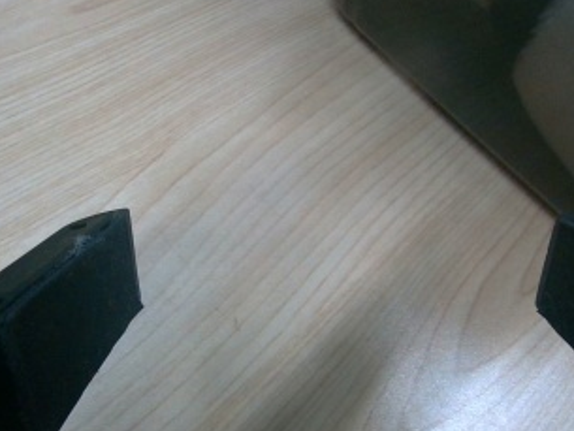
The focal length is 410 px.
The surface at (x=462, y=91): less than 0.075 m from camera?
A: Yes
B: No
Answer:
B
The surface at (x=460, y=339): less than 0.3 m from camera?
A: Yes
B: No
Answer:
A
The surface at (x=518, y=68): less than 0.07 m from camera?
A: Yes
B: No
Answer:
B
